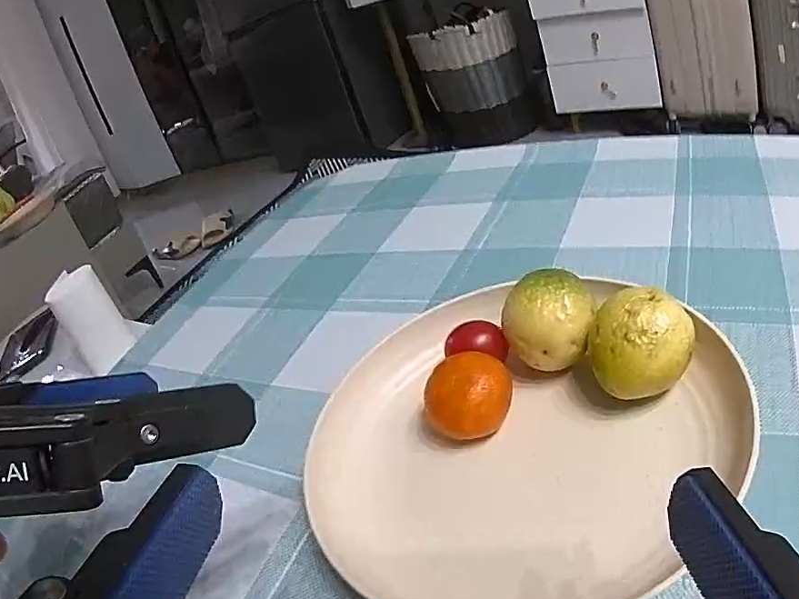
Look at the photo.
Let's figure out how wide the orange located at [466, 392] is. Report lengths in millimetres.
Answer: 39 millimetres
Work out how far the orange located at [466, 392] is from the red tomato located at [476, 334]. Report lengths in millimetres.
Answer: 41 millimetres
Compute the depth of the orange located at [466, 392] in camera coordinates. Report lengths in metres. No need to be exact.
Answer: 0.24 metres
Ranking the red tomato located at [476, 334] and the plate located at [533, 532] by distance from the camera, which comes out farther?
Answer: the red tomato
